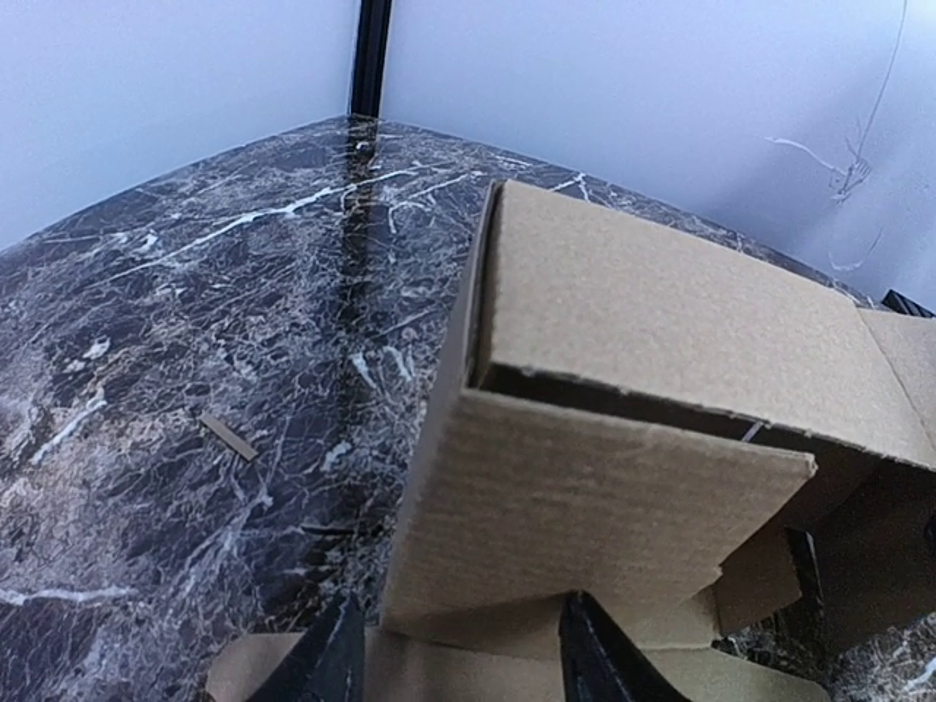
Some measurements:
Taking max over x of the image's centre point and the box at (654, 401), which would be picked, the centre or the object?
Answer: The object
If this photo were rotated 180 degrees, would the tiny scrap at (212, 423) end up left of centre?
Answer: No
